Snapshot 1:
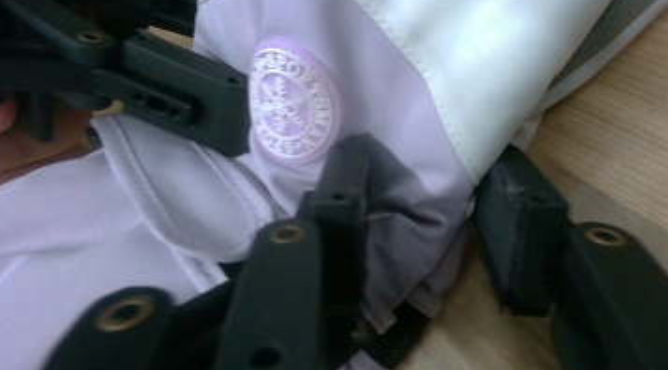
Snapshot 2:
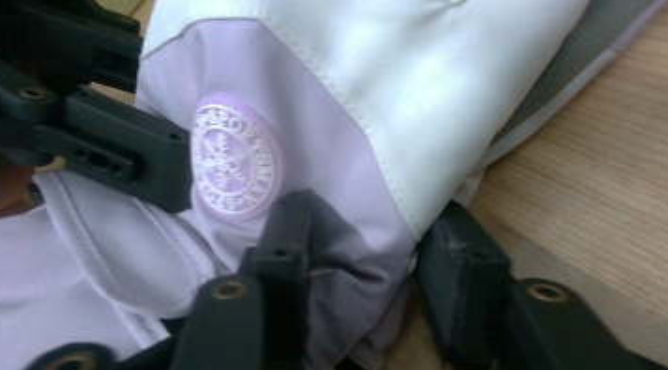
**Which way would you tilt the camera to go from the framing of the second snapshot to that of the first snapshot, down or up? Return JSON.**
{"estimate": "down"}

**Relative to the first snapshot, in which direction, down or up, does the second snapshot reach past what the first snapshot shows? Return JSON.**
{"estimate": "up"}

